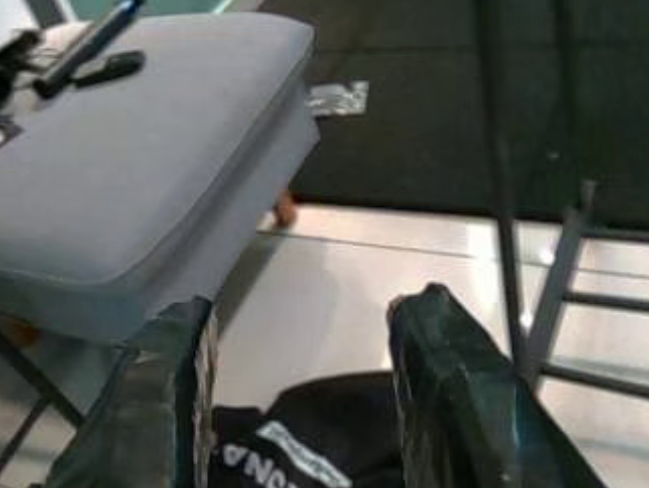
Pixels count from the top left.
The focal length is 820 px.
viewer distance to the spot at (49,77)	42.9 inches
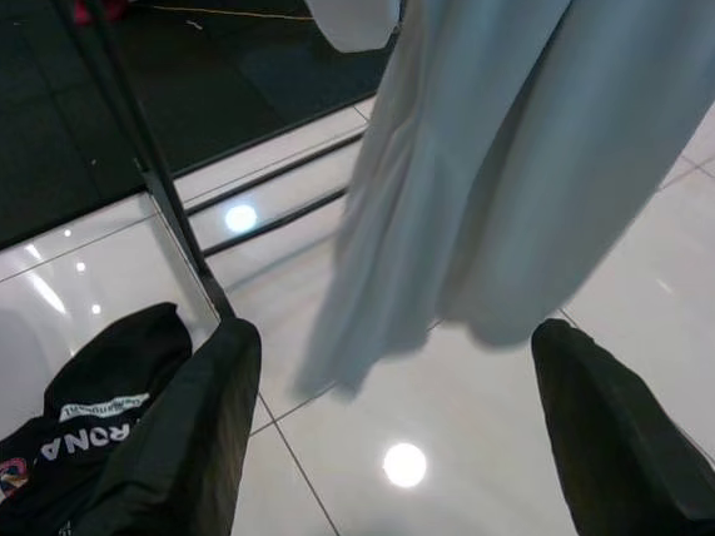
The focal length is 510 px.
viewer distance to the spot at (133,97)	24.0 inches
